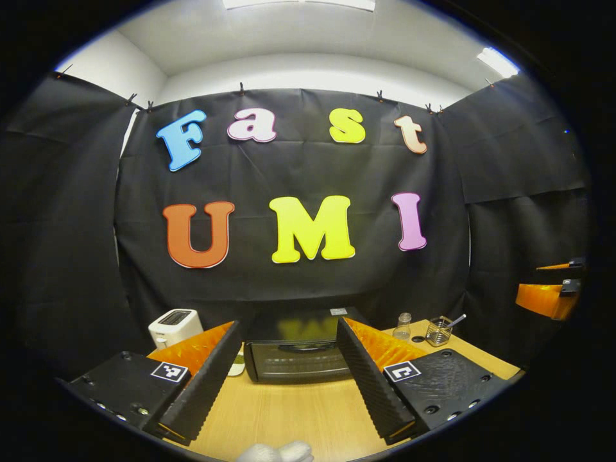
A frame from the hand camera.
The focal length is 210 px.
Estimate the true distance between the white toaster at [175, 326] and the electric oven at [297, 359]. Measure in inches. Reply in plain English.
It's about 14.6 in.
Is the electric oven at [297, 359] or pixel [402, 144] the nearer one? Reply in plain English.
I'd say the electric oven at [297, 359].
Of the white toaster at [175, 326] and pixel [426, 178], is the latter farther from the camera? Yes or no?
yes
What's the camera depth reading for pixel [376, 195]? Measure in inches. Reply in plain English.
Maybe 34.2 in.
